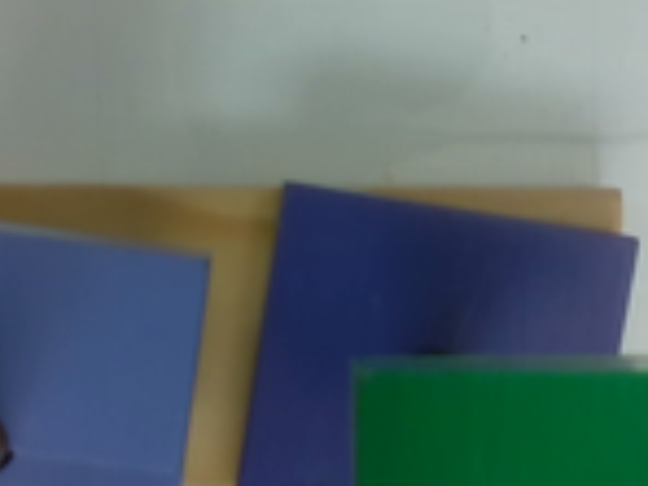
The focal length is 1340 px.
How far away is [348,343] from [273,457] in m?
0.030

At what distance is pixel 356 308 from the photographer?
0.953 feet

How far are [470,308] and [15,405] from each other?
10.4cm

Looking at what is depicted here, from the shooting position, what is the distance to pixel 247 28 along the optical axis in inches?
12.60

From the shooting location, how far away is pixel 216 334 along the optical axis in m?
0.304

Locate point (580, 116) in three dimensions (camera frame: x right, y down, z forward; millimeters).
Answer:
(62, -31, 325)

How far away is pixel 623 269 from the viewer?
29.2 centimetres

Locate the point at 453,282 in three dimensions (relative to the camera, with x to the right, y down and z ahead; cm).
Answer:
(2.8, 0.9, 29.1)

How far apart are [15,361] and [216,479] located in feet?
0.279

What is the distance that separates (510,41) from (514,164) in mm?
29

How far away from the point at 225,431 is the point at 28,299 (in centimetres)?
8.5

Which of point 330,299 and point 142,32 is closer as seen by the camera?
point 330,299

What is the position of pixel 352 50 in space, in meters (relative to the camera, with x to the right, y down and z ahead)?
(0.007, -0.046, 0.322)

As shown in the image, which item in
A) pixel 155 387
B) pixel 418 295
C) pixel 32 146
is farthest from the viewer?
pixel 32 146

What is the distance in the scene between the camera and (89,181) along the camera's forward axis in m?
0.318

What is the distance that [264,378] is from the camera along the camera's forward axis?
0.293 meters

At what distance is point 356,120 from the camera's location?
32.2cm

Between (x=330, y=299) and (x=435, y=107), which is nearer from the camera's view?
(x=330, y=299)

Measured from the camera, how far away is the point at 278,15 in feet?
1.051

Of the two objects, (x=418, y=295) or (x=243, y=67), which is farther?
(x=243, y=67)

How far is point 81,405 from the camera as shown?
0.234m

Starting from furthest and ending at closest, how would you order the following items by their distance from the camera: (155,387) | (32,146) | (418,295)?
(32,146) → (418,295) → (155,387)

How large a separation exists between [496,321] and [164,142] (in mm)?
91
